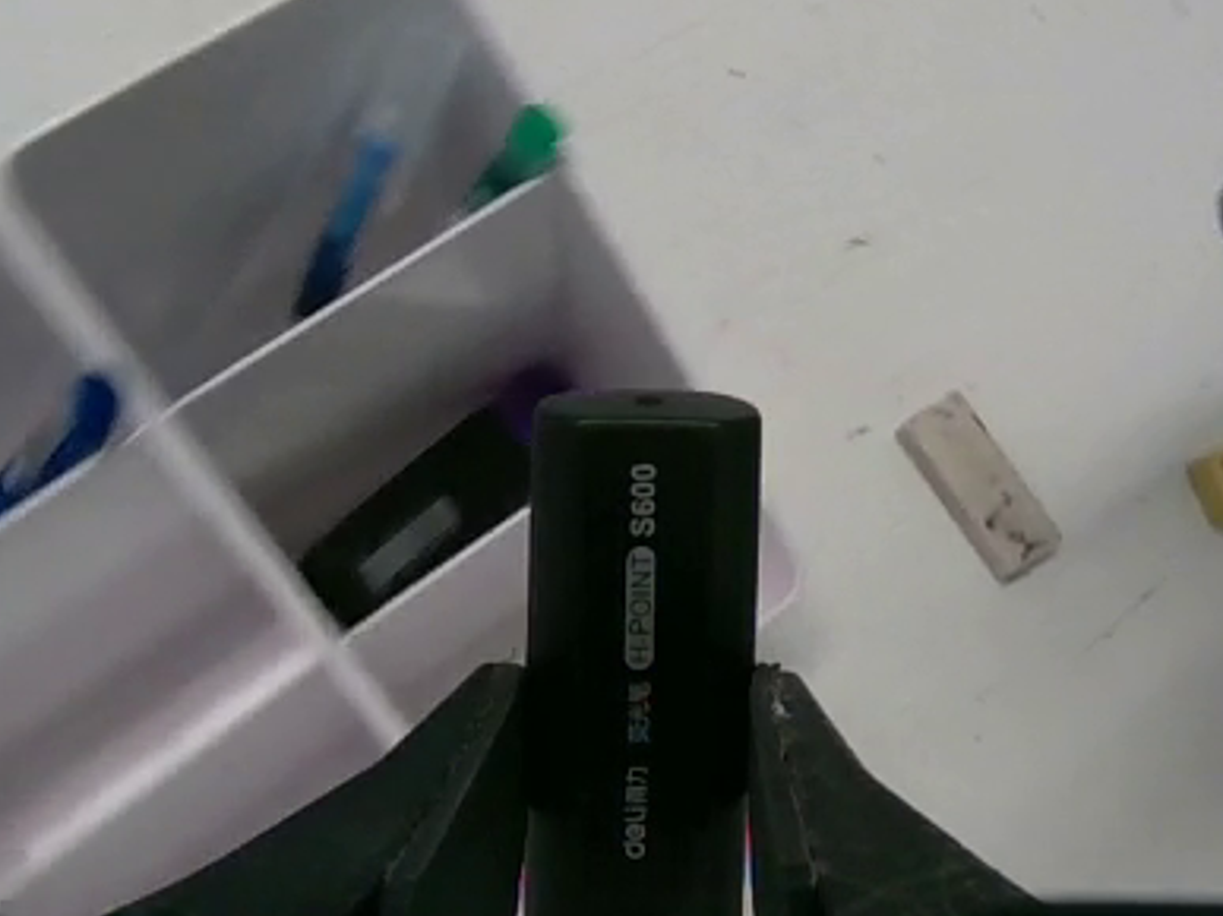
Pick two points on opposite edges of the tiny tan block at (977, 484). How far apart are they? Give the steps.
Real size ≈ 5.4 cm
Opposite edges: (926, 411), (1033, 563)
Apparent size = √((1033 - 926)² + (563 - 411)²) = 186 px
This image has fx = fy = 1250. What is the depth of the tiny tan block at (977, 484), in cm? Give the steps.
Distance = focal length · real size / apparent size = 1250 · 5.4 / 186 = 36.3 cm
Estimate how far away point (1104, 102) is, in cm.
40.7
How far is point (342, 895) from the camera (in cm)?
8.0
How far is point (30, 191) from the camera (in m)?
0.223
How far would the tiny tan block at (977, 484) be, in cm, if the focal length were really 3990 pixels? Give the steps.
Distance = focal length · real size / apparent size = 3990 · 5.4 / 186 = 115.8 cm
